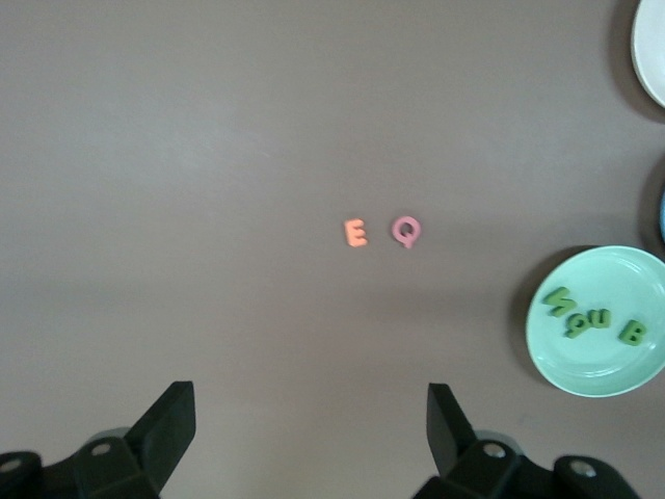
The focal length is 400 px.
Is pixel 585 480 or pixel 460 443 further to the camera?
pixel 460 443

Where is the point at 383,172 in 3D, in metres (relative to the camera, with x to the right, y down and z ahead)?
(0.059, -0.100, 0.493)

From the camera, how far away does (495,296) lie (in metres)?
0.522

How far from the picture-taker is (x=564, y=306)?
0.514m

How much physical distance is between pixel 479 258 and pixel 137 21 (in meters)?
0.498

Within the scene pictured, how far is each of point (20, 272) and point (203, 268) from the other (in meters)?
0.234

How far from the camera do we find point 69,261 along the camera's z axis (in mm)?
508

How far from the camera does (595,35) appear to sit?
46.9 centimetres

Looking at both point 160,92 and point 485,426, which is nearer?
point 160,92

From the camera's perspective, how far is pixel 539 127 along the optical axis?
486mm

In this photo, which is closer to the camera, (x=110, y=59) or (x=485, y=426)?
(x=110, y=59)

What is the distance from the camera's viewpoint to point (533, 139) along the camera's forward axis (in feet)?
1.601

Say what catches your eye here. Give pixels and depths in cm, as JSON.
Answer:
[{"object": "green plate", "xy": [597, 372], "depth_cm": 53.3}]

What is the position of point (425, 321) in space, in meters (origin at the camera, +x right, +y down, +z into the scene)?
(0.117, 0.089, 0.527)

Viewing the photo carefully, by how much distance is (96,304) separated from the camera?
0.518 meters

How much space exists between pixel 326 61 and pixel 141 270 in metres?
0.345

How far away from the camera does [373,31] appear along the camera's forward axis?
466 mm

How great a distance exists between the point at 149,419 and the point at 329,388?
1.455ft
